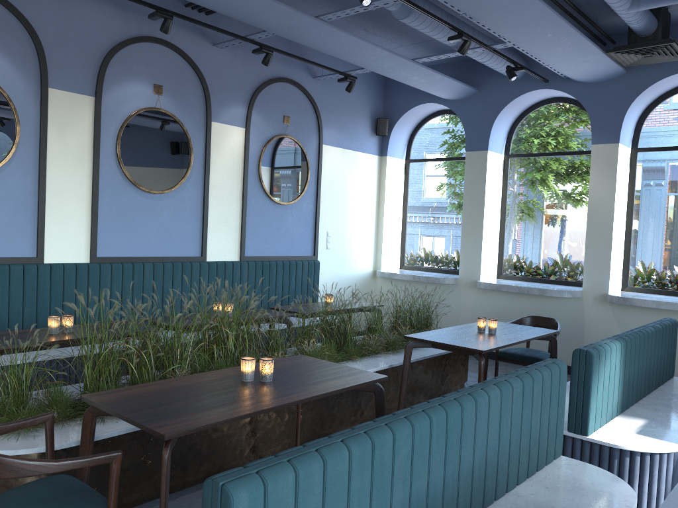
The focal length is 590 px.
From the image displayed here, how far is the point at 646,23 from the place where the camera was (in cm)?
542

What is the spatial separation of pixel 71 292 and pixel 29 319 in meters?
0.42

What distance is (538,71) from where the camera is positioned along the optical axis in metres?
7.14

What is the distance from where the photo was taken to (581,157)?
23.9 ft

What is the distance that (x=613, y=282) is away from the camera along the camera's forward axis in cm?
672

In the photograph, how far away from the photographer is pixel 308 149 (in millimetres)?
7551

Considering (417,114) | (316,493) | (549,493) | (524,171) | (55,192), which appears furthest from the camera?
(417,114)

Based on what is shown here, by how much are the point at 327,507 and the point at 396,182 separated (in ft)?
24.6

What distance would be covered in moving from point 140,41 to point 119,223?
1779mm

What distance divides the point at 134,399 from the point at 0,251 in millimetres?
2979

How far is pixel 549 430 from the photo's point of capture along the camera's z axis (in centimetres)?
290

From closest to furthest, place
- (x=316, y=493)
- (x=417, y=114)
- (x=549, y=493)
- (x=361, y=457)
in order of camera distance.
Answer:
(x=316, y=493)
(x=361, y=457)
(x=549, y=493)
(x=417, y=114)

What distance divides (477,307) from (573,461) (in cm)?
474

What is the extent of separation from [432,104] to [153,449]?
633 centimetres

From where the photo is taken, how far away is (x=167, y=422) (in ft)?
7.86

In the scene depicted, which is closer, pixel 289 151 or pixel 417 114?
pixel 289 151

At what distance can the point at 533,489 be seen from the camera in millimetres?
2633

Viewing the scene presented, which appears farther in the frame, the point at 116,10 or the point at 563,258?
the point at 563,258

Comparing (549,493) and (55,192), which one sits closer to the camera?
(549,493)

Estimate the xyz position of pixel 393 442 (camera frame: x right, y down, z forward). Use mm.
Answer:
(176, 607, 1893)

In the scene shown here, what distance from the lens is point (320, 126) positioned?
7.65 m

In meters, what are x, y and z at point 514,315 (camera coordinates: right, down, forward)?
(2.19, 0.77, 7.35)

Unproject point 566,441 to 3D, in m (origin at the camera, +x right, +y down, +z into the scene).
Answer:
(1.35, 1.11, 3.48)
